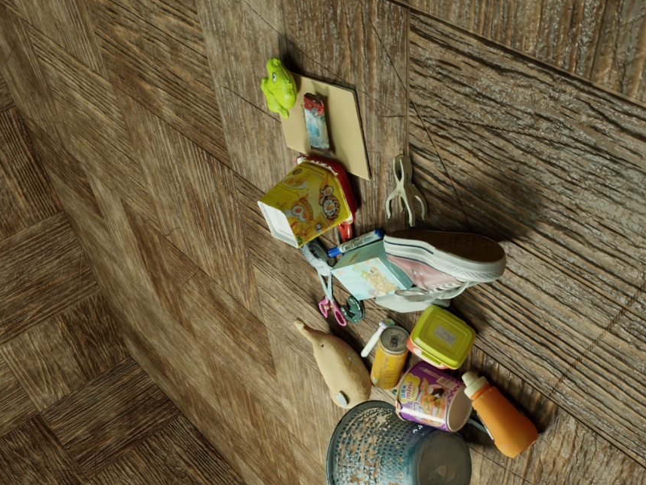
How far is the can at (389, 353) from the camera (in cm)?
127.4
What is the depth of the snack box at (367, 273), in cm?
113.3
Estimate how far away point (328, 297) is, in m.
1.37
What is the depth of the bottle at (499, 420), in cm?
109.4
